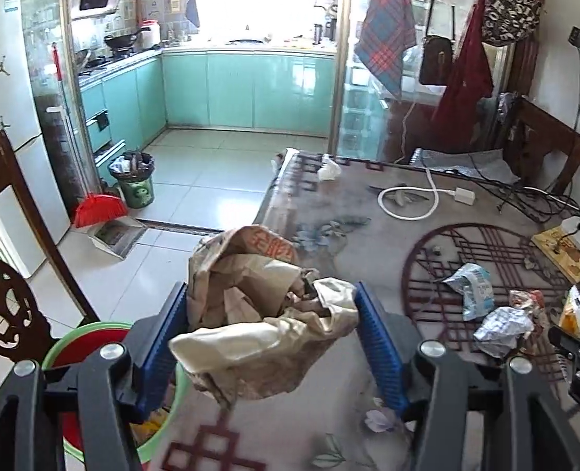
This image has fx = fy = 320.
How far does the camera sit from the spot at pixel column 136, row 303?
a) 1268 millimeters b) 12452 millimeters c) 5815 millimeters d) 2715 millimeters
a
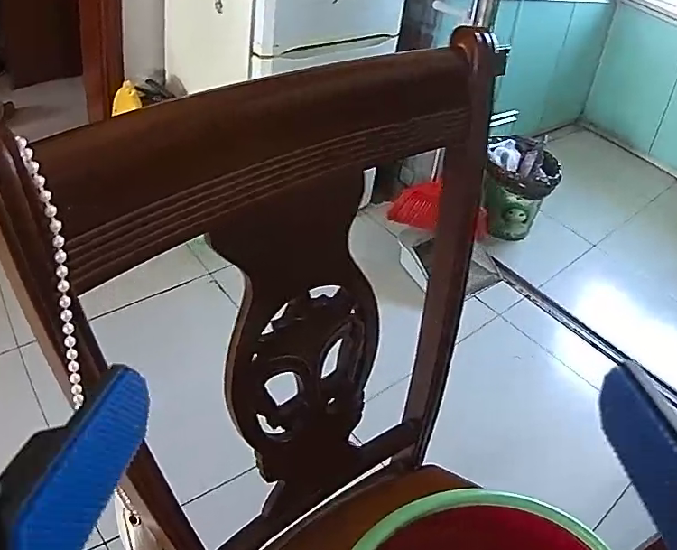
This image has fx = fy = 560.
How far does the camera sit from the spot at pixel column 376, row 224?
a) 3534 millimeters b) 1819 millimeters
b
